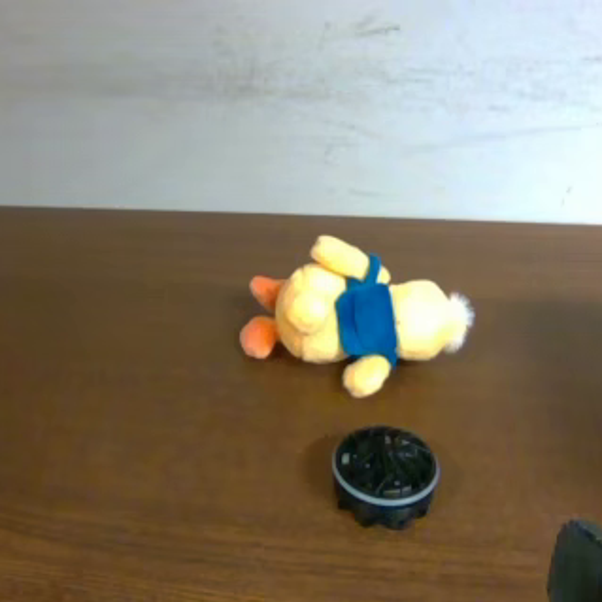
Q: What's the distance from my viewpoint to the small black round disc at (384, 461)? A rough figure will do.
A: About 31 cm
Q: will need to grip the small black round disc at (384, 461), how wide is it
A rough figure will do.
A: About 5 cm
